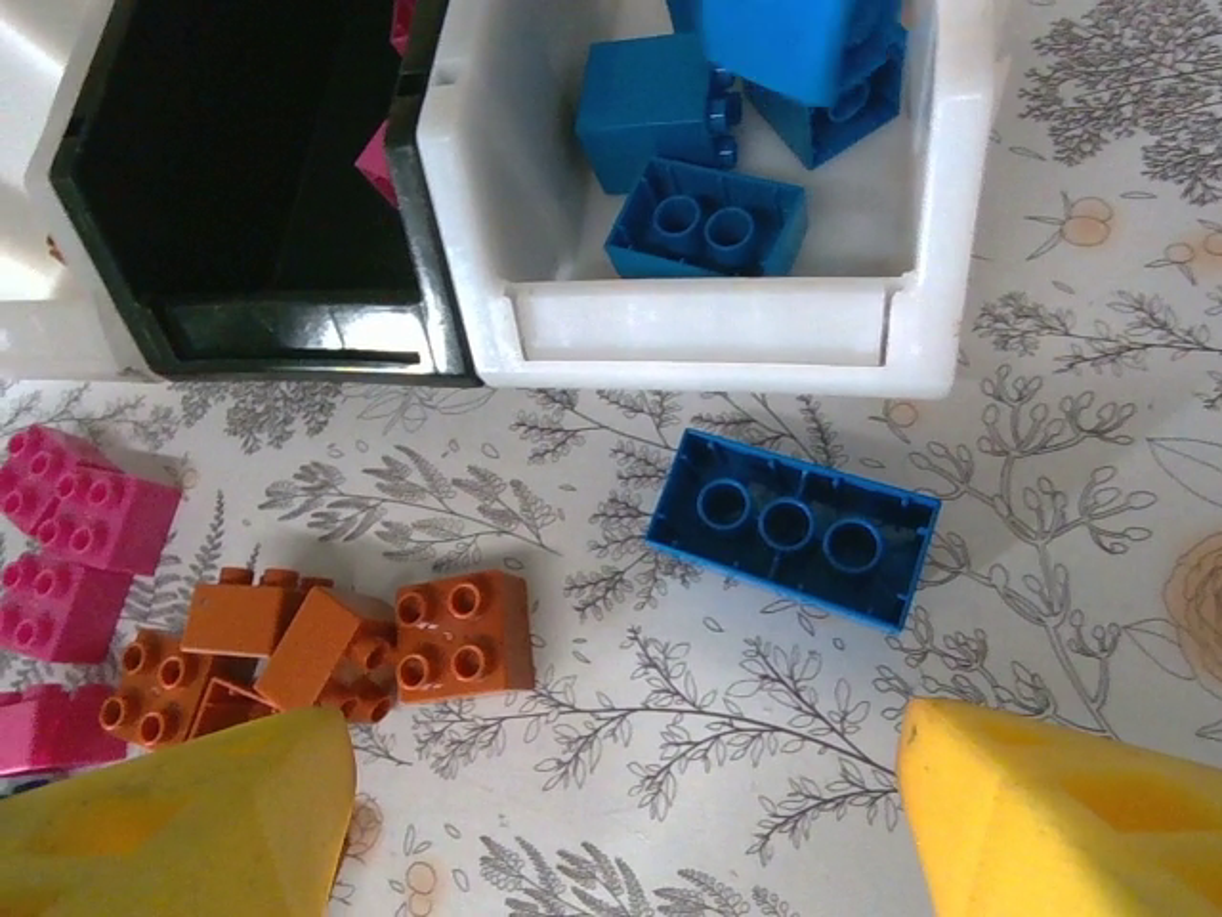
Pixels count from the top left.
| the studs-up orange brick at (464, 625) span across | 0.034 m. |
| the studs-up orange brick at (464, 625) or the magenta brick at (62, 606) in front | The studs-up orange brick. |
